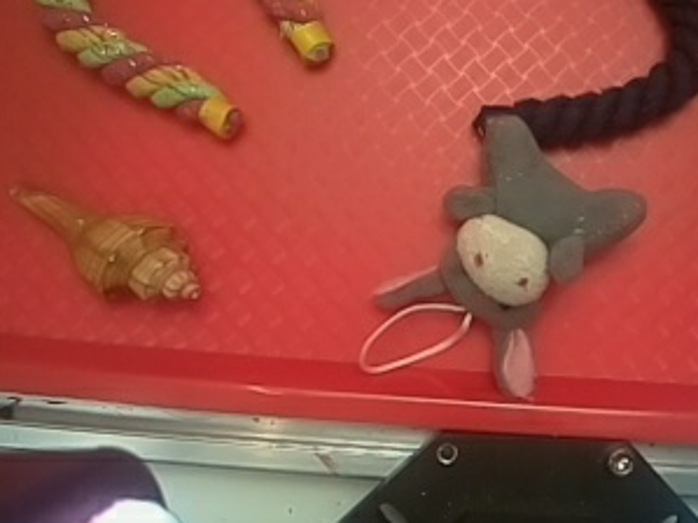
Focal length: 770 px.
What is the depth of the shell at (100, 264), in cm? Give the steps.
True span ≈ 2.7 cm
Edge pixels: (93, 294), (112, 217)
Span in pixels = √((112 − 93)² + (294 − 217)²) = 79 px
Depth = focal length × true span / span in pixels = 770 × 2.7 / 79 = 26.3 cm
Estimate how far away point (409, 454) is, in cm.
27.0
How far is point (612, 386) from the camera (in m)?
0.269
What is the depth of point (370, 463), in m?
0.271
